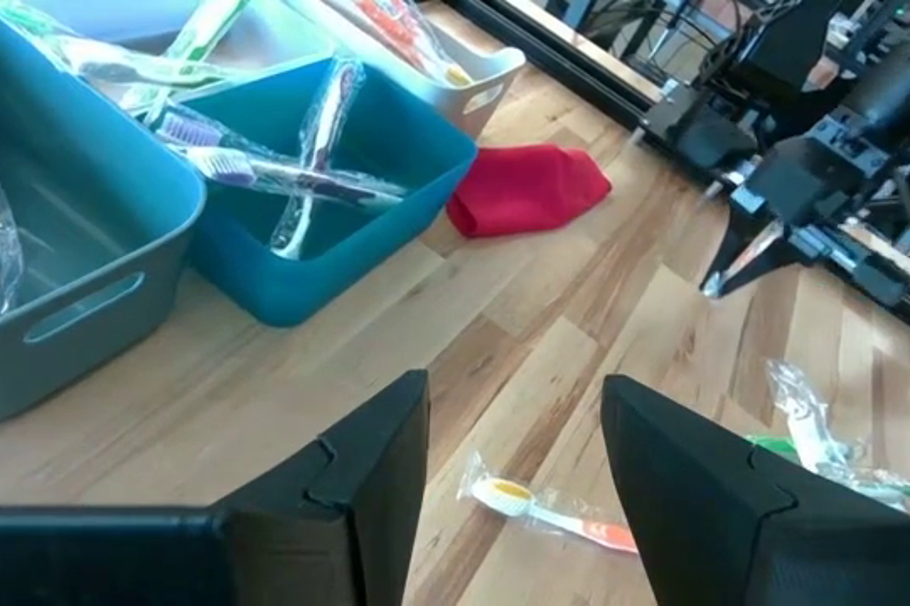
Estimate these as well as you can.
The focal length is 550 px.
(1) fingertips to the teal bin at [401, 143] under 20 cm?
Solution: no
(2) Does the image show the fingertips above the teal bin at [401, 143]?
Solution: no
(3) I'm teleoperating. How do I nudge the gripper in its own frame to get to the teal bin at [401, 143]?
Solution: 5.7 cm to the left, 3.1 cm up and 32.5 cm forward
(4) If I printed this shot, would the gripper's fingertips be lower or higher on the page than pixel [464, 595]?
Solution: higher
